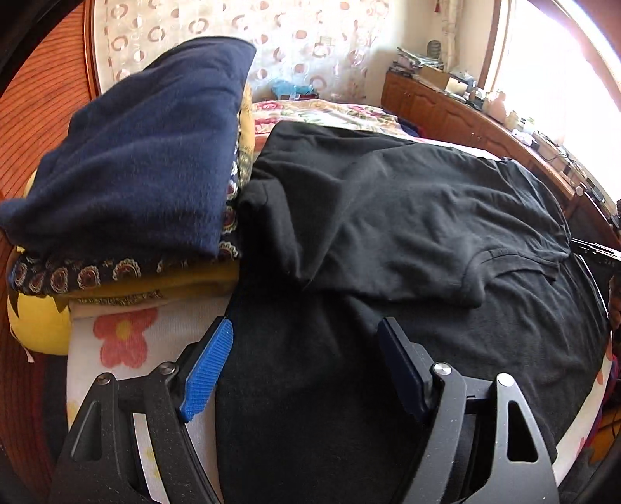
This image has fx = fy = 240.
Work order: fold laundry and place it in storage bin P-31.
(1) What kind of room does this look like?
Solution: A bedroom.
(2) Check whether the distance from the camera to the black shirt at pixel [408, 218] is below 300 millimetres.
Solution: yes
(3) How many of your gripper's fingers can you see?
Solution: Two.
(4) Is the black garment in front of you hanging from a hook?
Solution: No, it's lying flat.
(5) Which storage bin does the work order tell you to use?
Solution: The work order says to use storage bin P-31.
